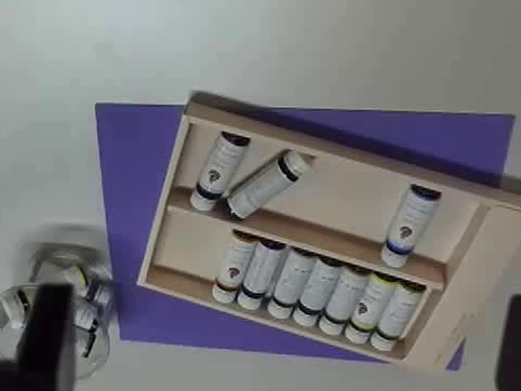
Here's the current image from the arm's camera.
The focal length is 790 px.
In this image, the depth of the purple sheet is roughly 68 cm.
